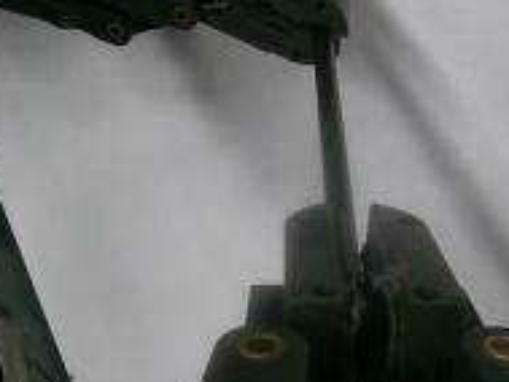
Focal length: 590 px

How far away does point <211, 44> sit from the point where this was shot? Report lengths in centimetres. 26.1 centimetres
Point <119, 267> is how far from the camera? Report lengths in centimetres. 24.2 centimetres
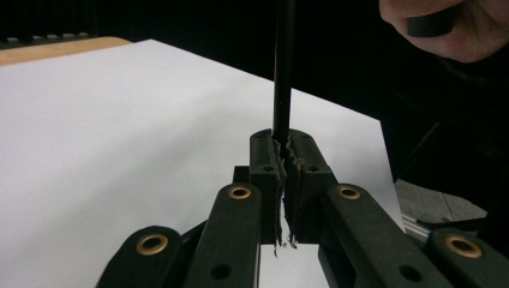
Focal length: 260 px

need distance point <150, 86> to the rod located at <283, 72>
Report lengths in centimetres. 32.9 centimetres
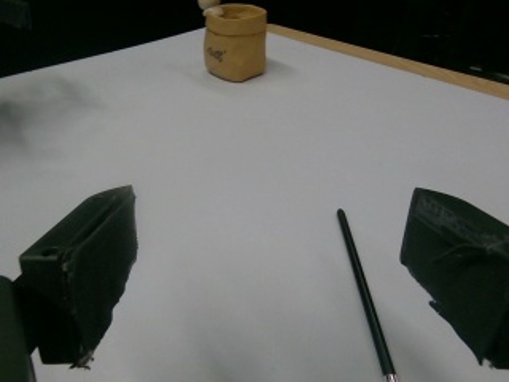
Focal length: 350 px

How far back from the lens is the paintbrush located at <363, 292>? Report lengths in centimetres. 19.9 centimetres
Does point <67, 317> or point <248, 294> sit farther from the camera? point <248, 294>
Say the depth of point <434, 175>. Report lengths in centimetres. 28.5 centimetres
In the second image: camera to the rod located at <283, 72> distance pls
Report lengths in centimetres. 9.7 centimetres
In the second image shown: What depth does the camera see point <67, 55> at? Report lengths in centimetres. 39.2 centimetres
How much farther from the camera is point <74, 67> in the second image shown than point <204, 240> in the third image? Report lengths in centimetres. 13.1 centimetres
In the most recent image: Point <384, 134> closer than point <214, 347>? no
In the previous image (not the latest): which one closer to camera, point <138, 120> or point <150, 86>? point <138, 120>
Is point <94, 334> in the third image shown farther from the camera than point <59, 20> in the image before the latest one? no
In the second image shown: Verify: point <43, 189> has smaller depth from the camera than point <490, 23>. no
